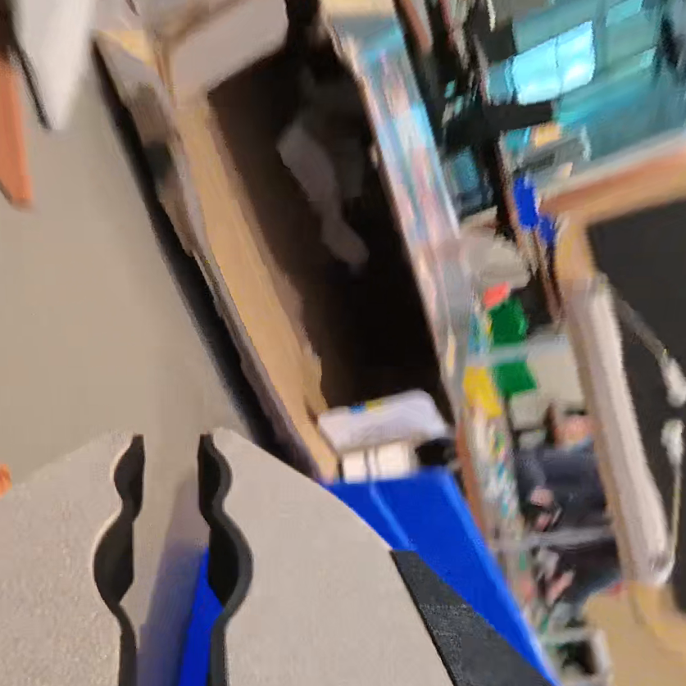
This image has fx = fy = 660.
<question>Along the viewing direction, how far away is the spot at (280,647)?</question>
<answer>Approx. 7.4 cm.</answer>
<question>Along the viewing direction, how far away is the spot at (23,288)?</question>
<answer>Approx. 21.0 cm.</answer>
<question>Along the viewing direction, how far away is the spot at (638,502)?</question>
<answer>Approx. 48.5 cm.</answer>
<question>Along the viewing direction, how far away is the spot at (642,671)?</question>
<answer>Approx. 167.7 cm.</answer>
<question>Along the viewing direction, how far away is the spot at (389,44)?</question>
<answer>Approx. 52.1 cm.</answer>
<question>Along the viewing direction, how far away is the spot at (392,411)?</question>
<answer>Approx. 39.0 cm.</answer>
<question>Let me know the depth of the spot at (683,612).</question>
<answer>Approx. 47.2 cm.</answer>
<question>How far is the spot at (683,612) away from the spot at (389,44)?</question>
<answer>Approx. 42.5 cm.</answer>
